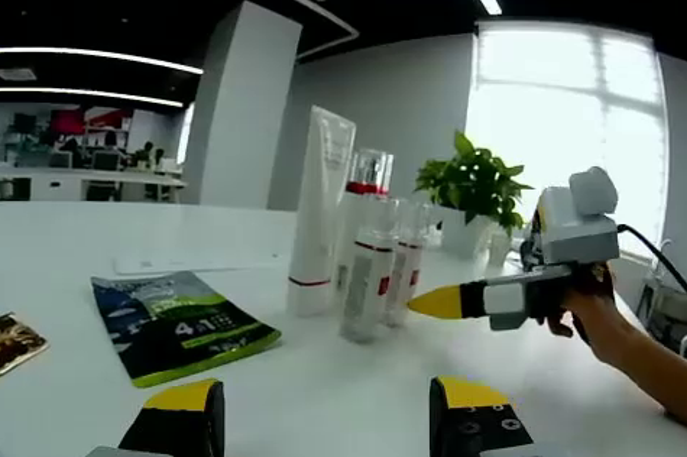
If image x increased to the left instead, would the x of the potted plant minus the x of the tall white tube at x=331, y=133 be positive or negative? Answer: Negative.
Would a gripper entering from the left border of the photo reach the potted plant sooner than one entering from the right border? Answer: No.
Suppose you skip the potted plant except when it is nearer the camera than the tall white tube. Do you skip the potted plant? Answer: Yes.
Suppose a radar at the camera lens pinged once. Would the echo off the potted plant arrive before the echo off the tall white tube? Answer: No.
